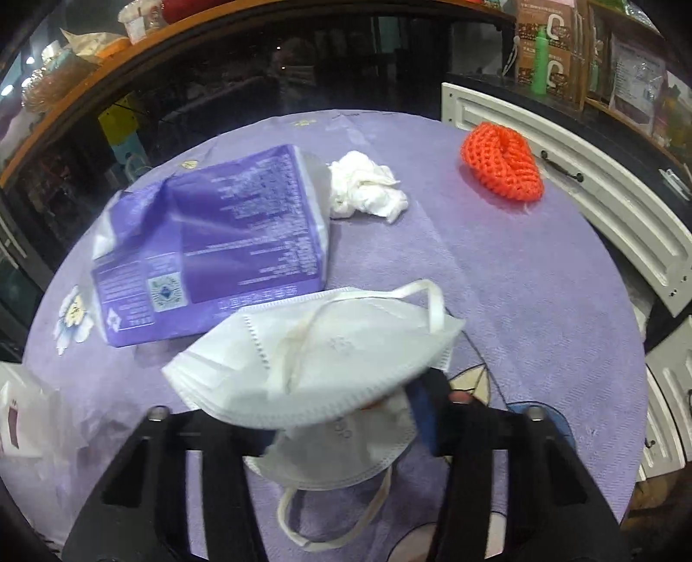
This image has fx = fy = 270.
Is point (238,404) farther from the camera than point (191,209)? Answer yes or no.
No.
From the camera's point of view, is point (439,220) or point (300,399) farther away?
Point (439,220).
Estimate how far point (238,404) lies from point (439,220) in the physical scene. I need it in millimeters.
176 mm.
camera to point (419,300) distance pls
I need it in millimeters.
148 mm.
